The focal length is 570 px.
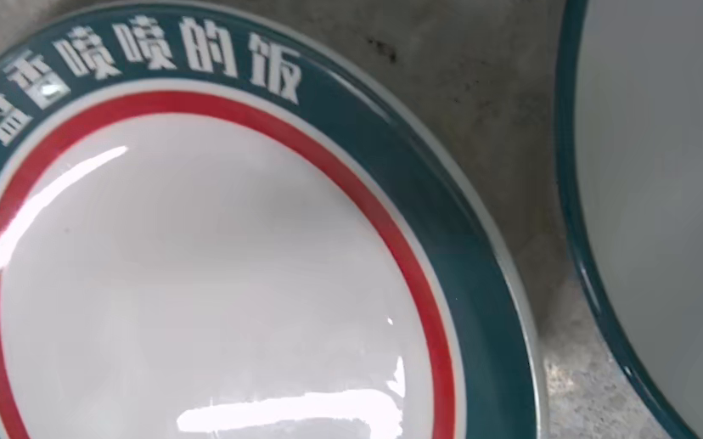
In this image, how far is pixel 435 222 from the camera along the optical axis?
0.450 feet

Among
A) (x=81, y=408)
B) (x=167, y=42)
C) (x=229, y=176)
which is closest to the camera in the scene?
(x=167, y=42)

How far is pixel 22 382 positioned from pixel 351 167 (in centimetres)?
14.1

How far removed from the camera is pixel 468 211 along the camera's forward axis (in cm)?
12.8

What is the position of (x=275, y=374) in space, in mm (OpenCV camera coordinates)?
(-24, 45, 172)

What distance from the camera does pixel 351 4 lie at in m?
0.150

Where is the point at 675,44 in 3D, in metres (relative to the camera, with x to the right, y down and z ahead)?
(0.064, -0.033, 0.124)

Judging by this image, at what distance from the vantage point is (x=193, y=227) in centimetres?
17.1

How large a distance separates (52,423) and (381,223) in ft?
0.462

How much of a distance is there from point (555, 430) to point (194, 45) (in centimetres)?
13.4

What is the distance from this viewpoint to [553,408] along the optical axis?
15.9 centimetres

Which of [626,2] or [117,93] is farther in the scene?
[117,93]

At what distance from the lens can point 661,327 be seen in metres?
0.129

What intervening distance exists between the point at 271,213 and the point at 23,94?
0.077m

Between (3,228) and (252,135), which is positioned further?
(3,228)

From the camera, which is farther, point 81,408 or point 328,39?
point 81,408

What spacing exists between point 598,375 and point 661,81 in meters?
0.071

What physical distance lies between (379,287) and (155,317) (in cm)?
7.7

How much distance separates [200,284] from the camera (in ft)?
0.577

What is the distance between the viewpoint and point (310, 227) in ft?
0.524

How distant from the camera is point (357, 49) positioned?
0.498 feet

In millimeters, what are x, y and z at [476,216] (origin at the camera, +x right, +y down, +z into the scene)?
(26, 0, 127)

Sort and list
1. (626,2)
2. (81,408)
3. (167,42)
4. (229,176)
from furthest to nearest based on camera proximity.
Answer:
(81,408) → (229,176) → (167,42) → (626,2)
